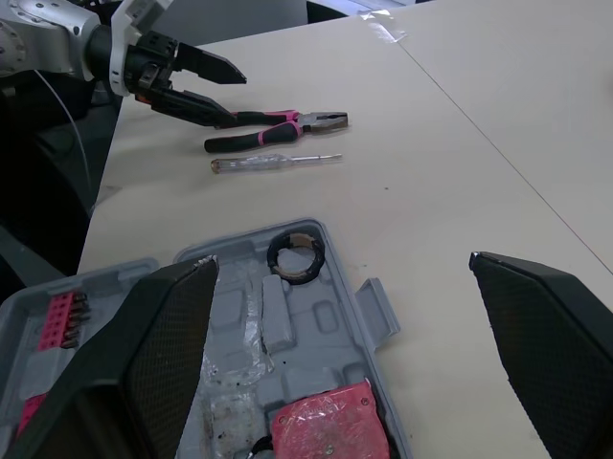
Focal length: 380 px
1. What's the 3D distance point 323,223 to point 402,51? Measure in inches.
It's about 14.4 inches.
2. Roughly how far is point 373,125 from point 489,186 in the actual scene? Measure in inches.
Roughly 5.9 inches in a straight line.
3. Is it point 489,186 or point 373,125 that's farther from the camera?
Point 373,125 lies farther out.
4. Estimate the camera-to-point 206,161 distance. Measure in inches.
16.5 inches.
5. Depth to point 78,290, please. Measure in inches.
Around 11.6 inches.
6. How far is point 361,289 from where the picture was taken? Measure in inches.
Around 10.1 inches.
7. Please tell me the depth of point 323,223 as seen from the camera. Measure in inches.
Its depth is about 13.3 inches.
